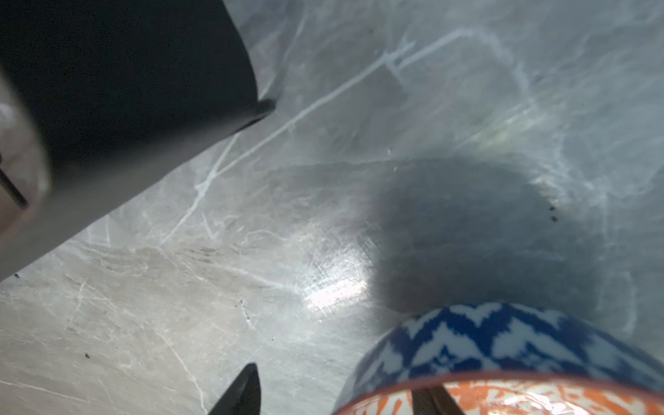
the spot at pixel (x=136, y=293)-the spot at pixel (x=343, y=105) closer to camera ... the spot at pixel (x=343, y=105)
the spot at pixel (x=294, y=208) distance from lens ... 11.8 centimetres
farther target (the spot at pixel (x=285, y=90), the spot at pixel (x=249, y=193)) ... the spot at pixel (x=249, y=193)
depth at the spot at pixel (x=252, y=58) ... 9.9 centimetres
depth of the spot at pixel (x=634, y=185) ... 8.6 centimetres
